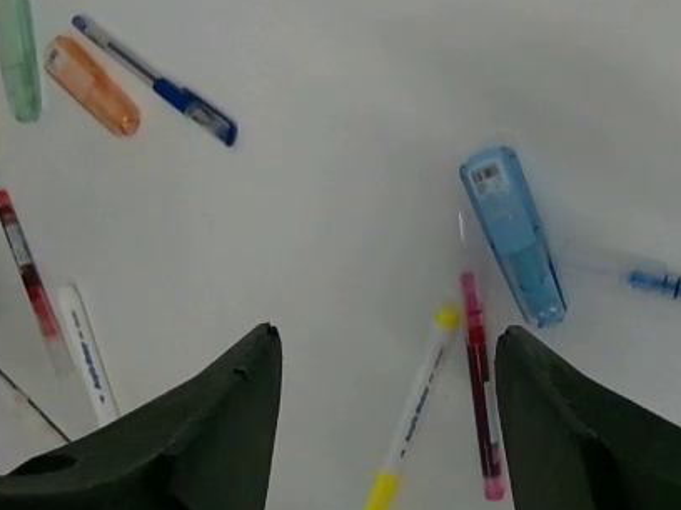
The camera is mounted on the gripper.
What's the distance to the blue highlighter at [491, 175] from the camera position?
(a) 29.9 cm
(b) 78.1 cm
(c) 48.3 cm
Answer: a
Looking at the picture, what's the actual width of the blue highlighter at [491, 175]?
(a) 2.4 cm
(b) 4.7 cm
Answer: a
Give the depth of the blue pen at [179, 97] relative to the camera.
(a) 82.1 cm
(b) 38.0 cm
(c) 17.6 cm
Answer: b
How long would the blue highlighter at [491, 175] be if I held it up to a ruler?
(a) 8.4 cm
(b) 4.8 cm
(c) 2.8 cm
(d) 1.6 cm
Answer: a
